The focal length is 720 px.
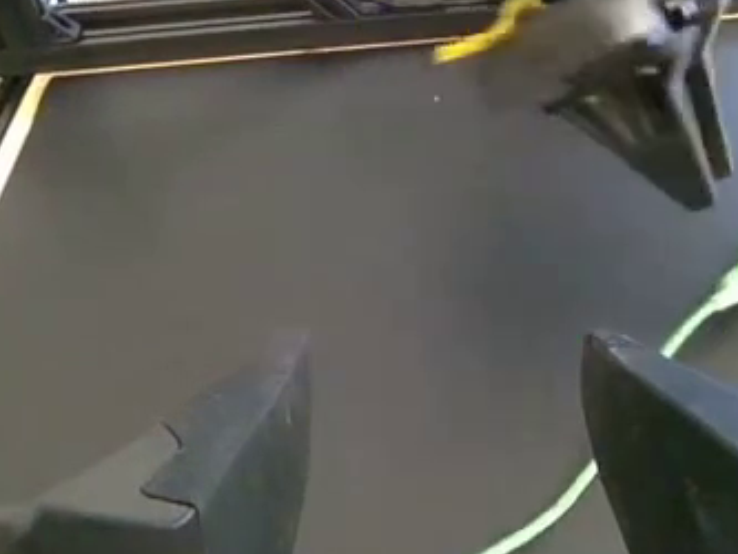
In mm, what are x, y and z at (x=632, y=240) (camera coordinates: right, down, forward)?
(132, -18, 355)

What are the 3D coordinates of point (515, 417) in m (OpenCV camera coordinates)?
(0.058, 0.055, 0.288)

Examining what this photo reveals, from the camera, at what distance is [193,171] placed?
411mm

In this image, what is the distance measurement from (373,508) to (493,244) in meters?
0.149

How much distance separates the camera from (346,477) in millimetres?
274

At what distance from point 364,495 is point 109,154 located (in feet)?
0.873

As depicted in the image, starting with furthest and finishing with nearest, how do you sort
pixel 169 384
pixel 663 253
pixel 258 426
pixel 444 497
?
pixel 663 253 > pixel 169 384 > pixel 444 497 > pixel 258 426

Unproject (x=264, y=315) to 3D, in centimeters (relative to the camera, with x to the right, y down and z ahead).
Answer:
(-4.7, 1.7, 33.3)

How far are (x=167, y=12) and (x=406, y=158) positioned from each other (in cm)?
23.9

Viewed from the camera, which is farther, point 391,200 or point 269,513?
point 391,200

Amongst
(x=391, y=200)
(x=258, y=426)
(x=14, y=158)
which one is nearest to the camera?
(x=258, y=426)

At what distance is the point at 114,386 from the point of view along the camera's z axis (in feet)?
1.012

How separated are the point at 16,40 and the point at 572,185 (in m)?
0.376

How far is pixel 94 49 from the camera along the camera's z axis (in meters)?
0.493

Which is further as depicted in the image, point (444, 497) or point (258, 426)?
point (444, 497)

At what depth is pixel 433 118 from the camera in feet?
1.439

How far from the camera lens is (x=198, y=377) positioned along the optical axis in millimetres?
309

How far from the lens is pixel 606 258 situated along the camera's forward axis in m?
0.347

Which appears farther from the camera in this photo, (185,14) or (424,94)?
(185,14)

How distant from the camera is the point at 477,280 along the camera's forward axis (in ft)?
1.118

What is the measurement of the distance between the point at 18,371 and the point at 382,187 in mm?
196

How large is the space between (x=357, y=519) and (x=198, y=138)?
0.855 ft

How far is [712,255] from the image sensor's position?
345 millimetres
